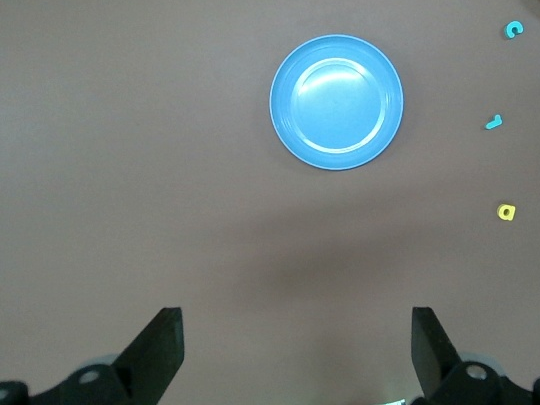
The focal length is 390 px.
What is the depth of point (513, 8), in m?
0.579
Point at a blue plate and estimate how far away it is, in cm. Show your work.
Location: (336, 89)
Endpoints: (336, 35), (336, 169)
Size in pixels = 169 - 35 = 134 px
Real size: about 19.8 cm
Depth = focal length * real size / size in pixels = 390 * 19.8 / 134 = 57.6 cm
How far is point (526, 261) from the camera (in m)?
0.636
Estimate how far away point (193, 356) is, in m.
0.654
